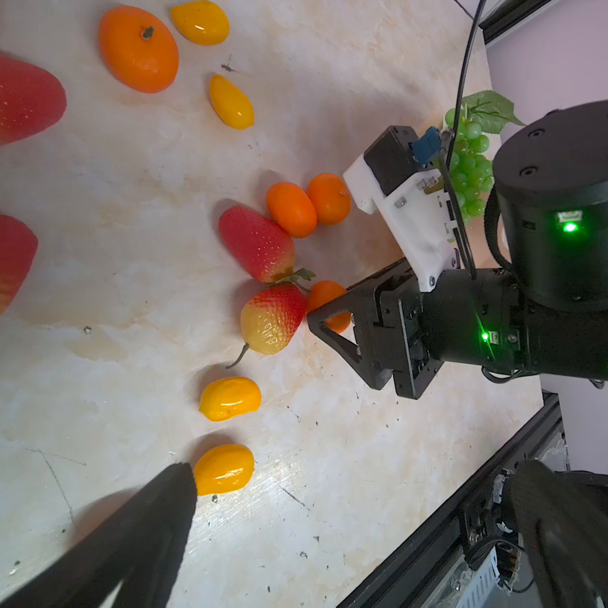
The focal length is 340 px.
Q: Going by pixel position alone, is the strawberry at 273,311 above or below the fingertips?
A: In the picture, the strawberry at 273,311 is above the fingertips.
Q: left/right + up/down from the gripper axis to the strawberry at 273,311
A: It's 5.1 centimeters to the left and 2.7 centimeters down in the gripper's frame.
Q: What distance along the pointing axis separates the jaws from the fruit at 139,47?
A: 17.2 centimeters along the approach axis.
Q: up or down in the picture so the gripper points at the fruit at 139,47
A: Head up to aim at the fruit at 139,47.
